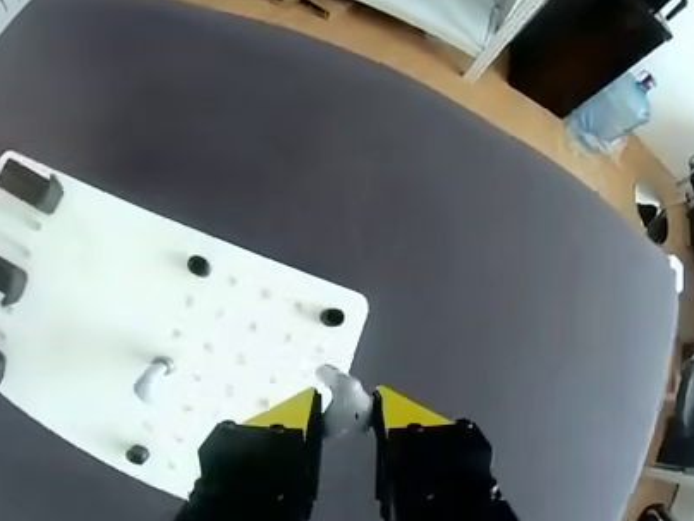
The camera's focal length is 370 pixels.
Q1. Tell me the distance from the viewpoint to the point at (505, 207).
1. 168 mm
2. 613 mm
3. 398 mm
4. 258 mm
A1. 4.

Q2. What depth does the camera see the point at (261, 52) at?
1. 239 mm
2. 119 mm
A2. 1.

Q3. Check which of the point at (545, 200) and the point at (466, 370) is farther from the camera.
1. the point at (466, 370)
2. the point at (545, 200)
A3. 2.

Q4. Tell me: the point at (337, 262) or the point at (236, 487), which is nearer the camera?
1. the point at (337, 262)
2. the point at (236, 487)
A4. 2.

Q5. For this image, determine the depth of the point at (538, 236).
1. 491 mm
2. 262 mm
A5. 2.

